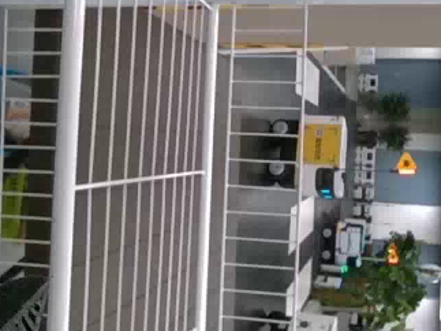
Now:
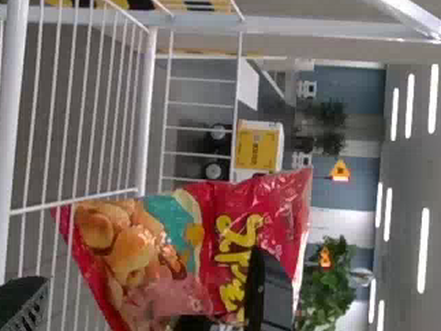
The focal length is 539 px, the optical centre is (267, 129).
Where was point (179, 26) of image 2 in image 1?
[242, 2]
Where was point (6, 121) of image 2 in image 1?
[68, 90]
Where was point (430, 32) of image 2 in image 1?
out of view
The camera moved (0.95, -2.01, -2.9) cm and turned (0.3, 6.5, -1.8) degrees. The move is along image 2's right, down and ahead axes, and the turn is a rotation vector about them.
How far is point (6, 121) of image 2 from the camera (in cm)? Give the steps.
Match in image 1: (68, 90)
Lens distortion: small
Corrected for the turn = (68, 90) rotated by (-0.3, -6.5, 1.8) degrees = (-3, 83)
Parallax in y = 83 - 121 = -38 px
Pixels from centre = 83 - 129 = -46 px
Depth = (focal length × move down - pixels from centre × move ahead) / parallax = (539 × (-2.01) - (-46) × (-2.9)) / (-38) = (-1083.39 - 133.4) / (-38) = -1216.79 / (-38) = 32.0 cm
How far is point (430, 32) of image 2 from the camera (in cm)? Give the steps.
Match in image 1: out of view, so can't triangulate
Estimated depth ≈ 51.9 cm
